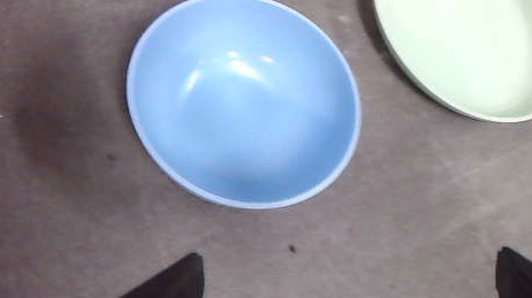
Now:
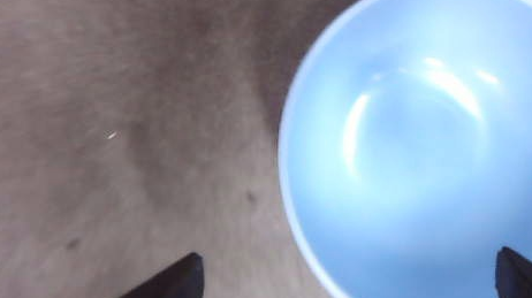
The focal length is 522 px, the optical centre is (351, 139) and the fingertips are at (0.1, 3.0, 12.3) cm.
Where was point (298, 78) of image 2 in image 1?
[134, 58]
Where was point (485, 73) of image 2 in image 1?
[270, 62]
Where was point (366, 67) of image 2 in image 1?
[187, 58]
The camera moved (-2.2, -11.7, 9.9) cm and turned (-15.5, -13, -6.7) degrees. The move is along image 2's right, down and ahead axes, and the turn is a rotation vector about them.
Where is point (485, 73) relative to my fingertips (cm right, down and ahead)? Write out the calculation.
Match in image 1: (270, 62)
Lens distortion: small
Corrected for the turn = (270, 62) rotated by (15.5, 13, 6.7) degrees = (407, -94)
Parallax in y = -94 - 73 = -167 px
Pixels from centre = -94 - 139 = -233 px
Depth = (focal length * move down - pixels from centre * move ahead) / parallax = (522 * (-11.7) - (-233) * 9.9) / (-167) = (-6107.4 - (-2306.7)) / (-167) = -3800.7 / (-167) = 22.8 cm
Right of the camera = (x - centre x) * depth / focal length = (485 - 351) * 22.8 / 522 = 5.9 cm
Down from the camera = (y - centre y) * depth / focal length = (73 - 139) * 22.8 / 522 = -2.9 cm
Offset = (right, down, depth) - fingertips = (5.9, -2.9, 22.8) - (0.1, 3.0, 12.3) = (5.8, -5.9, 10.5) cm
Would closing now pinch that exact spot? no
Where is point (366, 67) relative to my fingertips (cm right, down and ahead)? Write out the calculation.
Match in image 1: (187, 58)
Lens distortion: small
Corrected for the turn = (187, 58) rotated by (15.5, 13, 6.7) degrees = (322, -103)
Parallax in y = -103 - 67 = -170 px
Pixels from centre = -103 - 139 = -242 px
Depth = (focal length * move down - pixels from centre * move ahead) / parallax = (522 * (-11.7) - (-242) * 9.9) / (-170) = (-6107.4 - (-2395.8)) / (-170) = -3711.6 / (-170) = 21.8 cm
Right of the camera = (x - centre x) * depth / focal length = (366 - 351) * 21.8 / 522 = 0.6 cm
Down from the camera = (y - centre y) * depth / focal length = (67 - 139) * 21.8 / 522 = -3.0 cm
Offset = (right, down, depth) - fingertips = (0.6, -3.0, 21.8) - (0.1, 3.0, 12.3) = (0.5, -6.0, 9.5) cm
Would closing now pinch that exact spot? no
